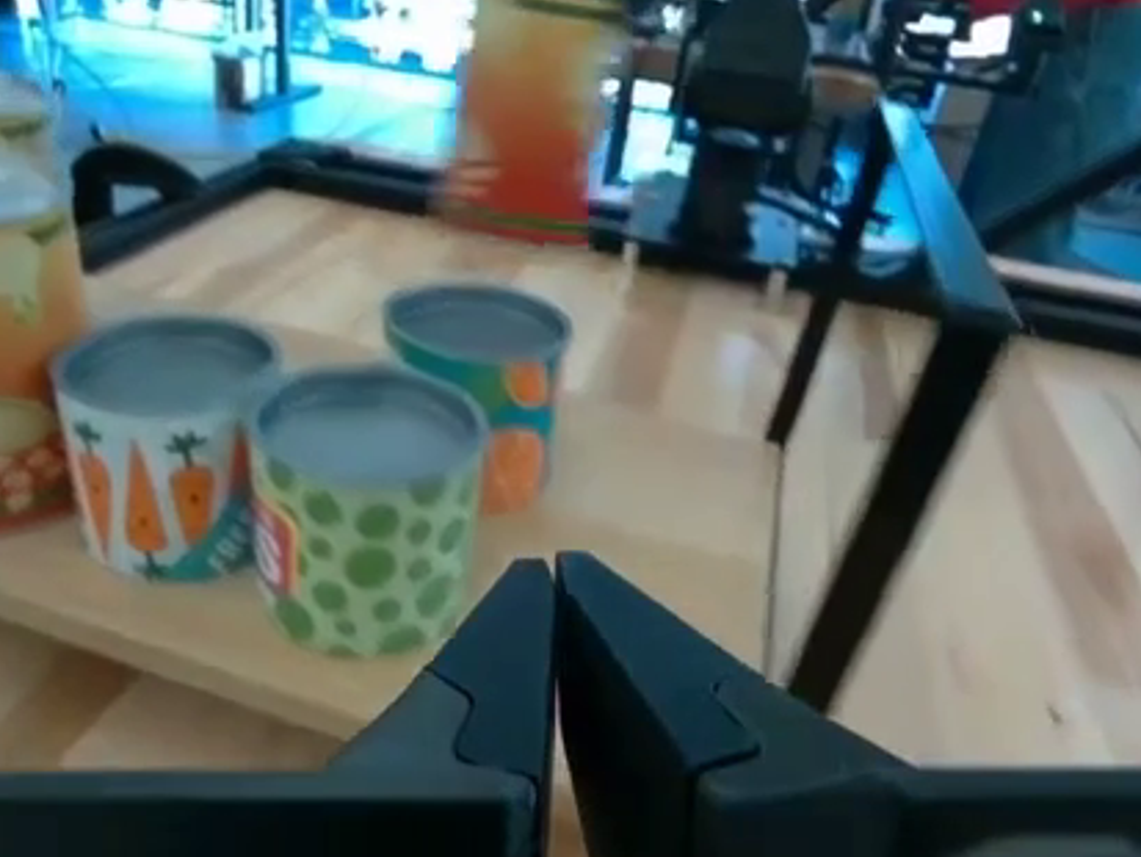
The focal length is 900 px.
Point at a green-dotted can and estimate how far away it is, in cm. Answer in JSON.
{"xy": [366, 432], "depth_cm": 25.9}
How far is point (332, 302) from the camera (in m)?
0.556
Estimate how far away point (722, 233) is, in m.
0.674
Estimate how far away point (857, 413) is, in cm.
50.2
